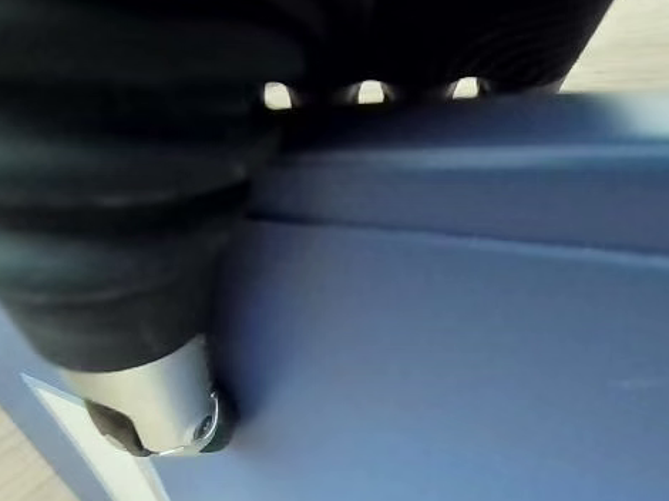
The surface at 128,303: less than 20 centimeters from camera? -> Yes.
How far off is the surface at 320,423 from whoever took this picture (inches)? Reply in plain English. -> The surface at 320,423 lies at roughly 3.5 inches from the camera.
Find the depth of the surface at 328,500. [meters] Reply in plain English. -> The z-distance from the camera to the surface at 328,500 is 0.100 meters.
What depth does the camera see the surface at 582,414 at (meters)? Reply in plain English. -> The surface at 582,414 has a depth from the camera of 0.061 meters.
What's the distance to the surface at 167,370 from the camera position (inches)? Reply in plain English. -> Seen from the camera, the surface at 167,370 lies at a depth of 3.1 inches.
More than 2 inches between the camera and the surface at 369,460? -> Yes.
